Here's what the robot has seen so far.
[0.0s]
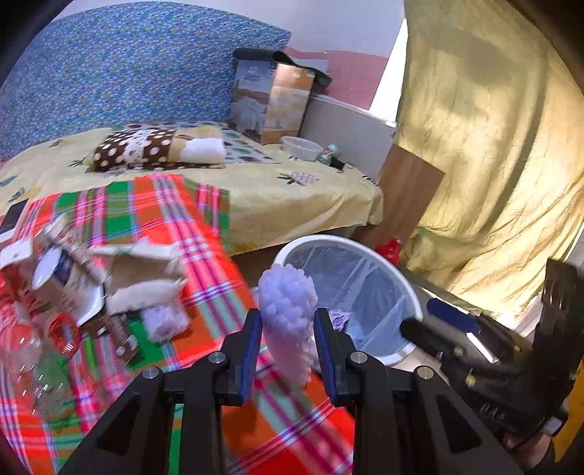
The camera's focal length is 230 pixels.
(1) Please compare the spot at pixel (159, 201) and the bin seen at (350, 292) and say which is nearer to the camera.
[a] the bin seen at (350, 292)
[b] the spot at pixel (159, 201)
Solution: b
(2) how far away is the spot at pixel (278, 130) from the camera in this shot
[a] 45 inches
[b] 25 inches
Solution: a
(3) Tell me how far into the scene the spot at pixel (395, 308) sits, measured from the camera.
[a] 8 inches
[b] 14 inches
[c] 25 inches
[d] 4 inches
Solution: b
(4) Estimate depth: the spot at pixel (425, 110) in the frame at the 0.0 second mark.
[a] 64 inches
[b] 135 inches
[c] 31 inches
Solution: c
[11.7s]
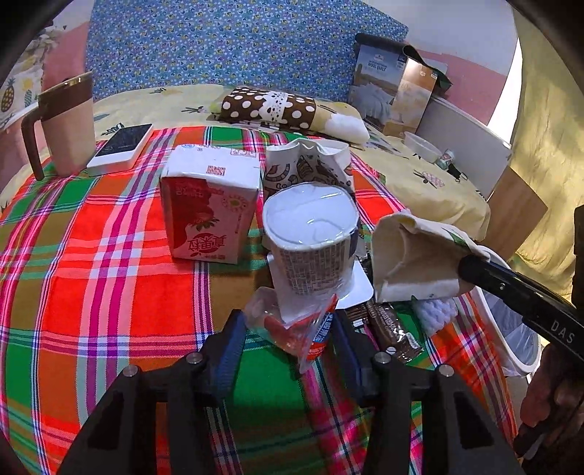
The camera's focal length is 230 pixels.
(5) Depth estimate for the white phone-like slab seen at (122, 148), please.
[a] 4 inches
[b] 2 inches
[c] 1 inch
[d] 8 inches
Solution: d
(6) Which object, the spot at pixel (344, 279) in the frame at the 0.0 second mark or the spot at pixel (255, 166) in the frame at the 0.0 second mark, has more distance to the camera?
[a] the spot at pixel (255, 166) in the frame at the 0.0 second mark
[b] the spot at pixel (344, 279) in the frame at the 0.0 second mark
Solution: a
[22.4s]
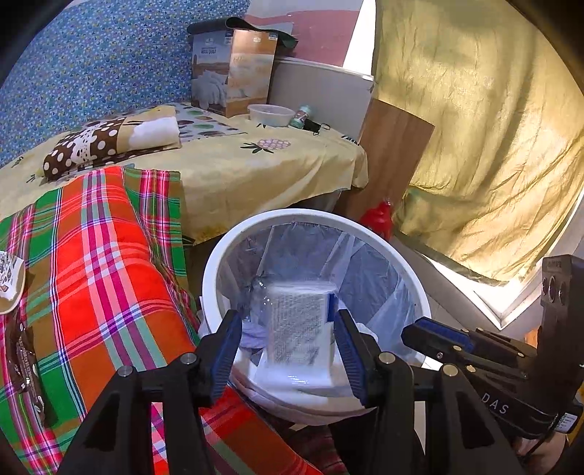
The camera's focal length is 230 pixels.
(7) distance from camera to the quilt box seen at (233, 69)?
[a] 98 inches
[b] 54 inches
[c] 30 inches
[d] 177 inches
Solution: c
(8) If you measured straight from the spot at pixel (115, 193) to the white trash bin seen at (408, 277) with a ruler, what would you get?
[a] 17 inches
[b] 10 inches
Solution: a
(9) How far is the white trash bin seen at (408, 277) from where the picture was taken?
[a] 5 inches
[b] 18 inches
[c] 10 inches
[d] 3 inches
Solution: c
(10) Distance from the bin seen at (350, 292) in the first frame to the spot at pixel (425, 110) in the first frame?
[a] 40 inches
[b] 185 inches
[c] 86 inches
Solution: a
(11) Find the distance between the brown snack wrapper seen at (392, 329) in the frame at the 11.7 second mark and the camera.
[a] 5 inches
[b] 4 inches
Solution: a
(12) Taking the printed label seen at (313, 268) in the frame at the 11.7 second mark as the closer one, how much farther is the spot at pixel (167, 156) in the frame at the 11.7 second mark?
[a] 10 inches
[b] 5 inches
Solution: b
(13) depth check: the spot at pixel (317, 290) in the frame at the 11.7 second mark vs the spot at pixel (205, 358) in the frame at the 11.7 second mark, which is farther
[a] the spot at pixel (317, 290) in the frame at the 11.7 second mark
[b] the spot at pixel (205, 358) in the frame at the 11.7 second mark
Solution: a
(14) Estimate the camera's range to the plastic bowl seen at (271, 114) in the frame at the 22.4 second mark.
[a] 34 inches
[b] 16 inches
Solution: a
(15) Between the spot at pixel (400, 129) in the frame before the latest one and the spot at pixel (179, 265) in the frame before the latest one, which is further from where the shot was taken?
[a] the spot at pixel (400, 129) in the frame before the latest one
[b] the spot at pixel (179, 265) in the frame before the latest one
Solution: a
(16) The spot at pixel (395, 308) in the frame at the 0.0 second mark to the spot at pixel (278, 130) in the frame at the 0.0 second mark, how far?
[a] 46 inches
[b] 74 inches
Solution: a
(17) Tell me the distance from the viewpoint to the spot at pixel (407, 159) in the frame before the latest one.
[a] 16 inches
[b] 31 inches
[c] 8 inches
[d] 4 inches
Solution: b
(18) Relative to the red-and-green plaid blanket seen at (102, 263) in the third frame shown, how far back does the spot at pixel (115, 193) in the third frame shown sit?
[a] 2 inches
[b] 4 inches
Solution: b
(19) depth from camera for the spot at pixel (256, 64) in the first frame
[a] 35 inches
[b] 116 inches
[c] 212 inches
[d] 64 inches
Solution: a
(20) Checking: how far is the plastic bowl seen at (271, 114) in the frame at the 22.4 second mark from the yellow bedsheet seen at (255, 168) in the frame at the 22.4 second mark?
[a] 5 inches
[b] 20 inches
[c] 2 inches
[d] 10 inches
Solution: b
